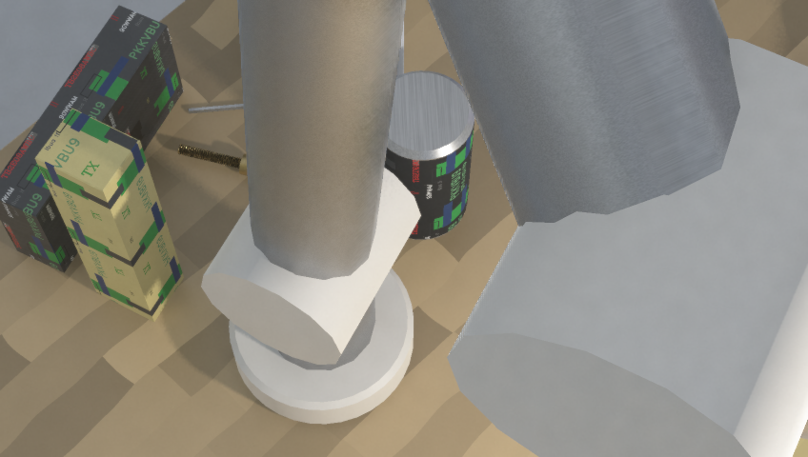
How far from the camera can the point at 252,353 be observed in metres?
0.936

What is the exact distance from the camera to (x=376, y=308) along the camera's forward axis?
950 millimetres

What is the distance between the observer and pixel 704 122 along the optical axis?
36.5 centimetres

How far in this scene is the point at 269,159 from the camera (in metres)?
0.686

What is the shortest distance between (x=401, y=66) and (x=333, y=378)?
0.217 m

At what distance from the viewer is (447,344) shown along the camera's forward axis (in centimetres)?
97.7

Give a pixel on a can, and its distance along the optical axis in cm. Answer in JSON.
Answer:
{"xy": [432, 149], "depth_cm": 90.4}

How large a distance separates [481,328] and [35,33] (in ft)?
6.039

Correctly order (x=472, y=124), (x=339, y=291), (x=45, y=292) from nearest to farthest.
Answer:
(x=339, y=291) → (x=472, y=124) → (x=45, y=292)

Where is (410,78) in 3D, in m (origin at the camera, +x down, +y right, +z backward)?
(-0.096, 0.004, -0.928)

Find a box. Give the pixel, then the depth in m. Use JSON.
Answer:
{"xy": [111, 212], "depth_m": 0.838}

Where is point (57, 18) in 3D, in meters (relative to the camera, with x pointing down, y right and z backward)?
(-0.306, -0.504, -2.110)

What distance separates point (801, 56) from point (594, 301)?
2.573ft

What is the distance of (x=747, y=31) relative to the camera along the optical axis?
1.090 meters

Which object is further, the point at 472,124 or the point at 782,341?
the point at 472,124

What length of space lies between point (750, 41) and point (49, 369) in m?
0.562

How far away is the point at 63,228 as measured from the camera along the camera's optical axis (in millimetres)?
968

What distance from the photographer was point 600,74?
359 mm

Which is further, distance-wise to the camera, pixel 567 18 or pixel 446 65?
pixel 446 65
